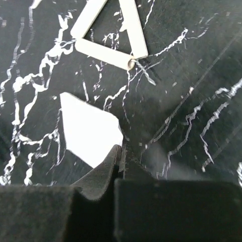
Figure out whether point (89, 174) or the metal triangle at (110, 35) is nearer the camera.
point (89, 174)
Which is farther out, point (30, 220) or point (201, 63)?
point (201, 63)
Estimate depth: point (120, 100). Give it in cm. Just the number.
18.1
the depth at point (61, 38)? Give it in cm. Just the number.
19.9
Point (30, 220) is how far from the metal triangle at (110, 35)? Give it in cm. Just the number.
16.2
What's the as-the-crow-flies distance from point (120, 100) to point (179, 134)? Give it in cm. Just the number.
5.5
